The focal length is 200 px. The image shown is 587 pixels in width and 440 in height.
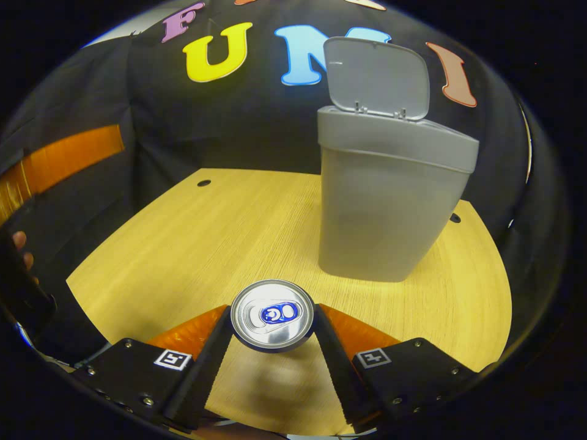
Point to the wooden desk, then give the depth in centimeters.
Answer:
(221, 238), 39.7 centimeters

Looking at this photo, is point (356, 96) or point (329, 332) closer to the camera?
point (329, 332)

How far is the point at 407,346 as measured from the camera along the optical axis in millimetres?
65

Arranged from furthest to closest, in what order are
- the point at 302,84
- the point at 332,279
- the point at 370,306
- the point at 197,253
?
1. the point at 302,84
2. the point at 197,253
3. the point at 332,279
4. the point at 370,306

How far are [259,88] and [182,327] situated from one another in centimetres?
64.6

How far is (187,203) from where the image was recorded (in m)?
0.519

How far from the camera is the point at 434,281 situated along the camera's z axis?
0.288 m

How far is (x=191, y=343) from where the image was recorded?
0.076 meters

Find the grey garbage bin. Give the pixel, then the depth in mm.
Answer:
(383, 195), 201 mm

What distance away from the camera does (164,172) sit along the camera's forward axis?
73.5 cm

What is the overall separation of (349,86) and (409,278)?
0.406 m

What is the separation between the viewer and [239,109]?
0.524 metres

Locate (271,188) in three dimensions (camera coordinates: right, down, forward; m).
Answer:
(-0.066, -0.108, 0.577)

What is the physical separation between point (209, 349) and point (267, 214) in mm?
406

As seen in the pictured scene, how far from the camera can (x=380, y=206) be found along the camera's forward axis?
21.2cm

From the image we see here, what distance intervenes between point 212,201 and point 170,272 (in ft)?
0.896

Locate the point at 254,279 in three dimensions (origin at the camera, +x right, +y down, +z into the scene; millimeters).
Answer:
(-65, 116, 313)

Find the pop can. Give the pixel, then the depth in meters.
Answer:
(272,313), 0.122 meters

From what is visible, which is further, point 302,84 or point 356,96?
point 302,84

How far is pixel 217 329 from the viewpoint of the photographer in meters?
0.098
